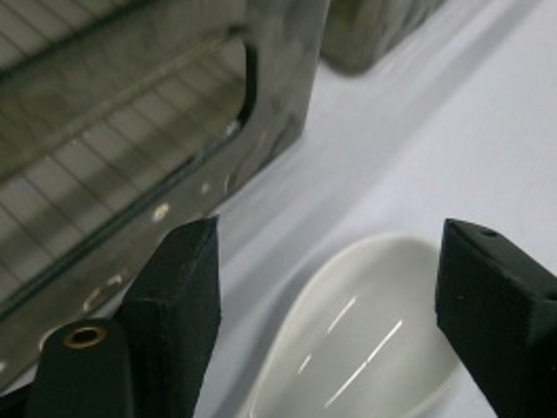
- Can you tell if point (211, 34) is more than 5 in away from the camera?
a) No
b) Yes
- a
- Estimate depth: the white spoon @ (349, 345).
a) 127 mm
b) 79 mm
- a
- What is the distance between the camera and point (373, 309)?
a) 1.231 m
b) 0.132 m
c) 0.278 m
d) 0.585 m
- b
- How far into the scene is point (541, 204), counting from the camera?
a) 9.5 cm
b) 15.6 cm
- b
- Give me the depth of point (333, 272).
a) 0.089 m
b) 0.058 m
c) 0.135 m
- c
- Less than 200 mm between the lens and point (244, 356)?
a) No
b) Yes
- b
